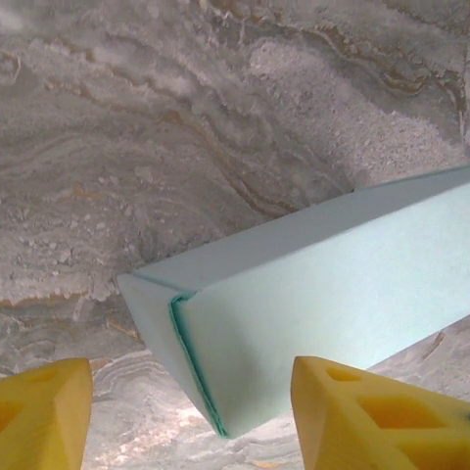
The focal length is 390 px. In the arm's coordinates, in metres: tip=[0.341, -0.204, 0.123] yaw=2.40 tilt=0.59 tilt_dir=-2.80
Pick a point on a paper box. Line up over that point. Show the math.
Paper box: pixel (356, 284)
Where the gripper would land: (188, 377)
Gap right in the picture ≈ 0.048 m
Gap up in the picture ≈ 0.023 m
Picture right, in the arm's axes = (cos(yaw), sin(yaw)) = (cos(2.40), sin(2.40)) = (-0.737, 0.675)
Picture up, in the arm's axes = (-sin(yaw), cos(yaw)) = (-0.675, -0.737)
Move = gap right × picture right + gap up × picture up = 0.048 × (-0.737, 0.675) + 0.023 × (-0.675, -0.737) = (-0.051, 0.015) m
Goal = tip + move = (0.341, -0.204) + (-0.051, 0.015) = (0.290, -0.189) m
Length of the move = √((-0.051)² + 0.015²) = 0.053 m
Lined up before moving (within 0.02 m)? 0.053 ≥ 0.02, so no
